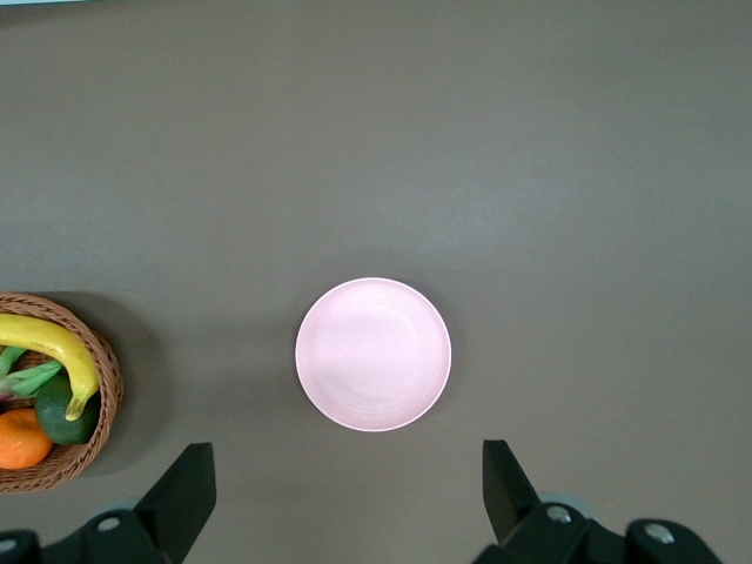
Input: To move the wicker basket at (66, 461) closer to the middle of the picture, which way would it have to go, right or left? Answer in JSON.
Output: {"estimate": "right"}
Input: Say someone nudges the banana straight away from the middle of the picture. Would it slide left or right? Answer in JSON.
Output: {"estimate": "left"}
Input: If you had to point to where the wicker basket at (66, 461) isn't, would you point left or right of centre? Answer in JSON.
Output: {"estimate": "right"}
